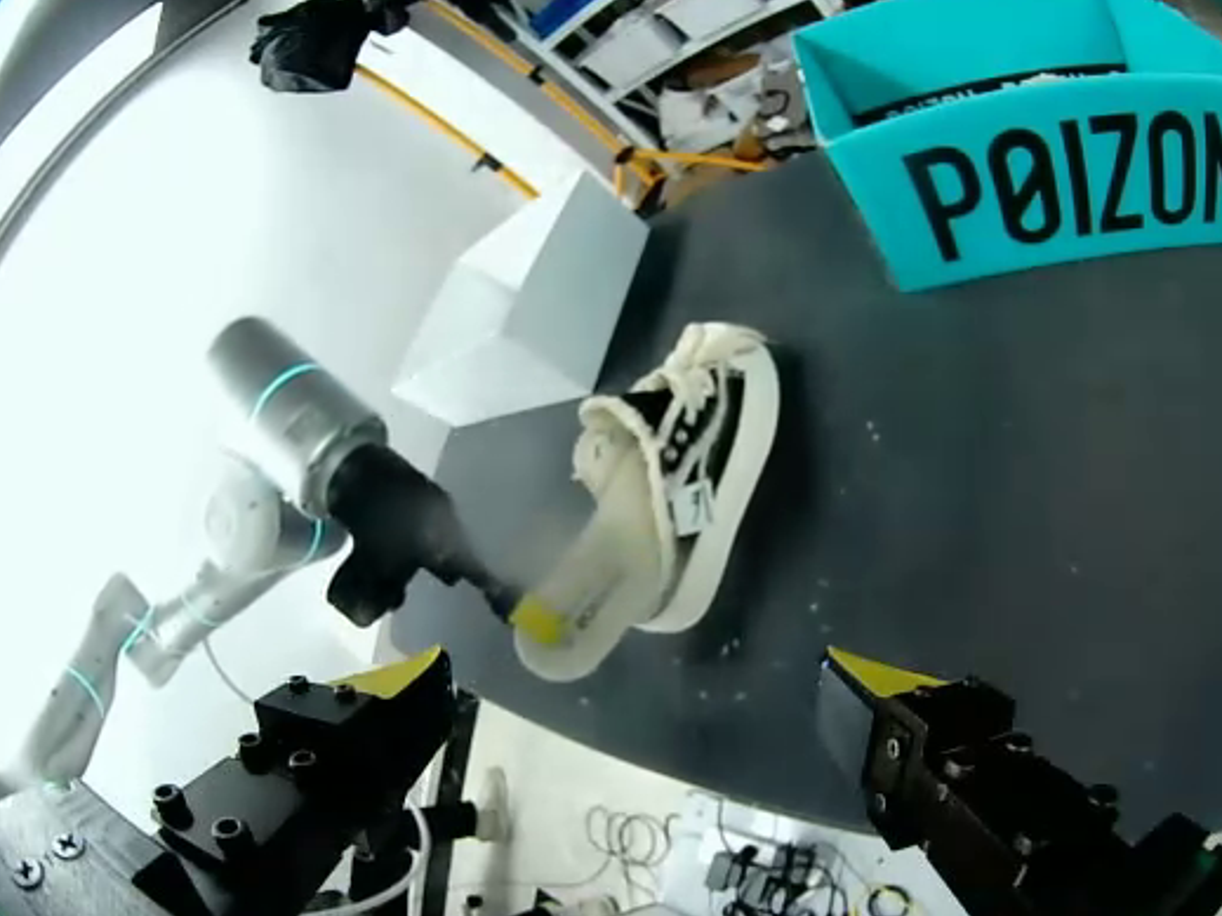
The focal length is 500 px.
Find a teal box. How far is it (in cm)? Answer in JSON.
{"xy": [952, 210], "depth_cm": 25.3}
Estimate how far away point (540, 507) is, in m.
0.565
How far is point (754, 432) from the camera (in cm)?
37.3
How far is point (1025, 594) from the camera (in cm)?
21.7
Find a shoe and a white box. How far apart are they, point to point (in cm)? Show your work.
Shoe: pixel (669, 455), depth ≈ 33.6 cm
White box: pixel (622, 57), depth ≈ 161.0 cm
Difference across the image ≈ 189.0 cm
Depth difference = 161.0 - 33.6 = 127.4 cm
Total distance = sqrt(difference across the image^2 + depth difference^2) = sqrt(189.0^2 + 127.4^2) = 227.9 cm
